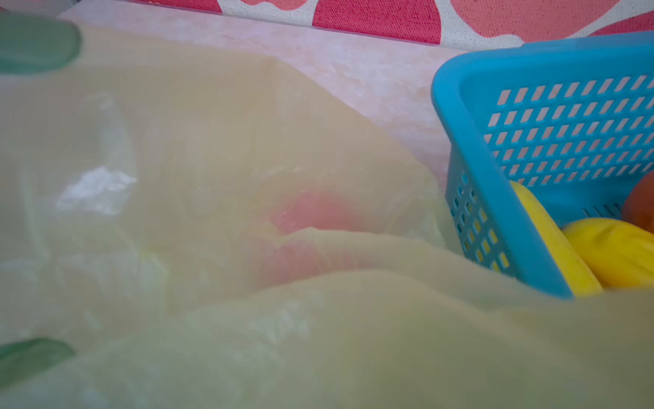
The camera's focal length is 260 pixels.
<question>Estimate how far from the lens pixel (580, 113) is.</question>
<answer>177 mm</answer>
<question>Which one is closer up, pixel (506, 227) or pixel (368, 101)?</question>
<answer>pixel (506, 227)</answer>
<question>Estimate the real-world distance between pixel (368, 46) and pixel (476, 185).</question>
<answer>300 mm</answer>
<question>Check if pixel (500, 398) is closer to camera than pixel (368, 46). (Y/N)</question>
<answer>Y</answer>
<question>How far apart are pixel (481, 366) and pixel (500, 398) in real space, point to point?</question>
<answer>8 mm</answer>
